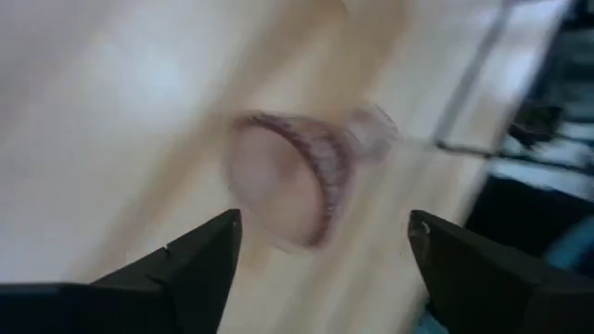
Pixel x=106, y=88 — depth in millimeters?
132 mm
what depth is pixel x=492, y=76 at
Measure in millimeters.
412 mm
Find the real distance, not the image one, between pixel x=416, y=226 and pixel x=31, y=44. Measure in millimeters.
159 mm
How far off is pixel x=359, y=28 from whoever took this picture in millimeters?
240 mm
What's the depth to pixel x=31, y=44 in millimeters?
115 mm
Depth reading at pixel x=416, y=226 in millimeters?
102 mm
From this vantage point, how far off is pixel x=135, y=154 in millimeters?
143 mm
Tell me the distance from the viewpoint to pixel x=328, y=291. Measure in millimeters.
256 mm
